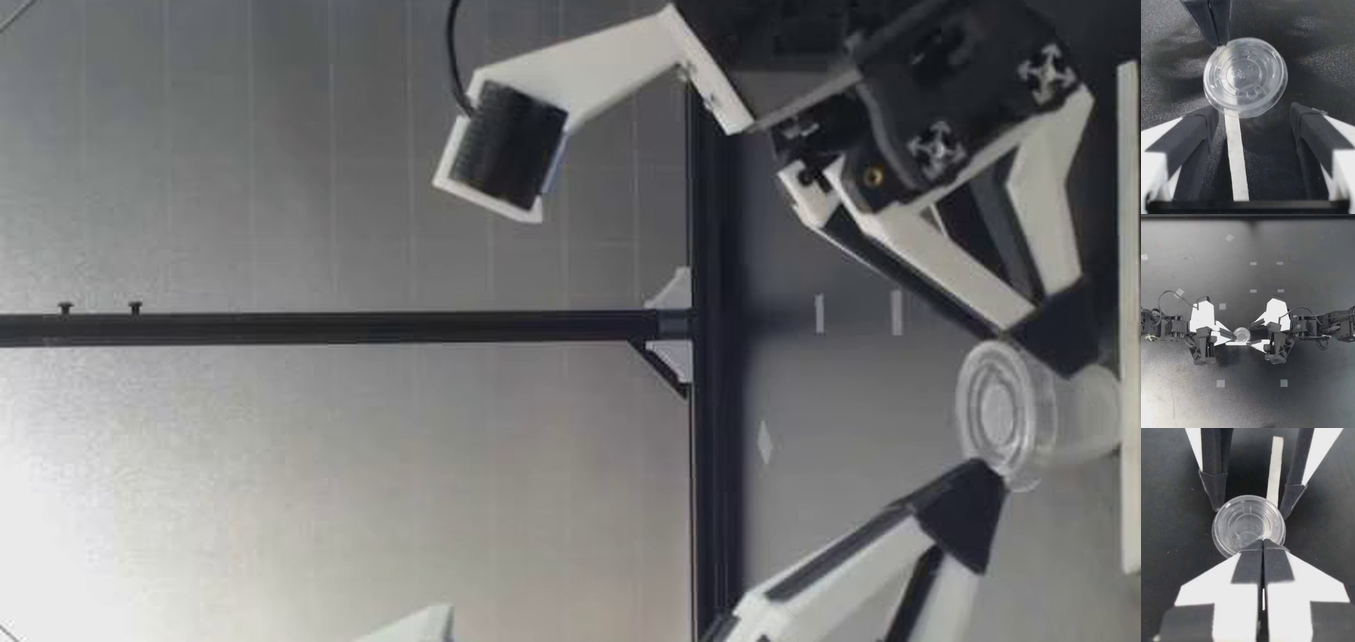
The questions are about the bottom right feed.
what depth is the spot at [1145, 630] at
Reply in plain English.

In this image, the depth of the spot at [1145, 630] is roughly 0.180 metres.

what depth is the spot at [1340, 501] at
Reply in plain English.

In this image, the depth of the spot at [1340, 501] is roughly 0.214 metres.

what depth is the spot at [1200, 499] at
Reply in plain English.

In this image, the depth of the spot at [1200, 499] is roughly 0.211 metres.

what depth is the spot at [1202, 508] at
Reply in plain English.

In this image, the depth of the spot at [1202, 508] is roughly 0.208 metres.

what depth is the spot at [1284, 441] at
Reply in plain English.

In this image, the depth of the spot at [1284, 441] is roughly 0.229 metres.

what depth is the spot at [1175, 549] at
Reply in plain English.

In this image, the depth of the spot at [1175, 549] is roughly 0.197 metres.

